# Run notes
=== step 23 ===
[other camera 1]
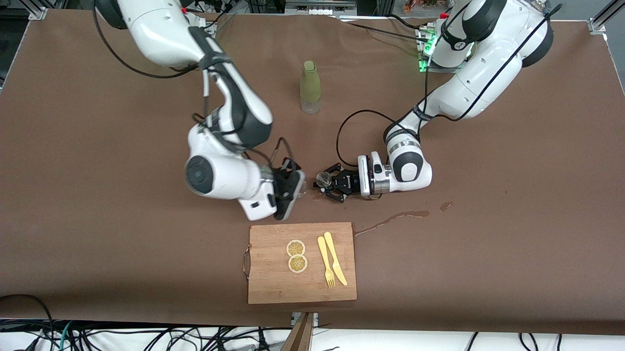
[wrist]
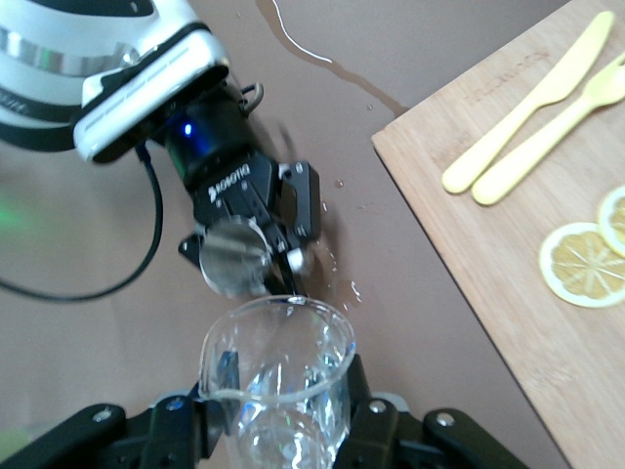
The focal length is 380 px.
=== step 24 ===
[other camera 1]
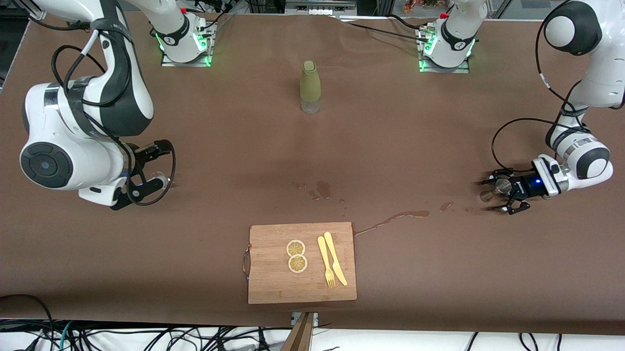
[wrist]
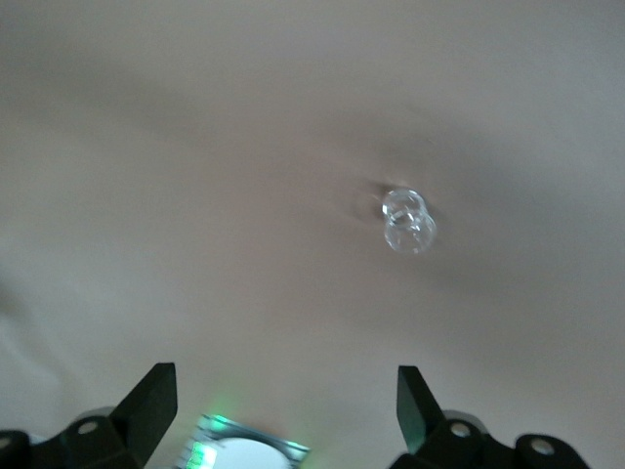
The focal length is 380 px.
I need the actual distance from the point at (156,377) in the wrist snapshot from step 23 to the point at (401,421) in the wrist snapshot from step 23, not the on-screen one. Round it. 0.38 m.
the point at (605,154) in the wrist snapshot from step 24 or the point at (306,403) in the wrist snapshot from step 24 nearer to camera The point at (605,154) in the wrist snapshot from step 24.
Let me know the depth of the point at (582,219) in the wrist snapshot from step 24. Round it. 0.40 m.
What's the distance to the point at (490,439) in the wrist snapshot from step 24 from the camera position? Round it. 0.11 m.
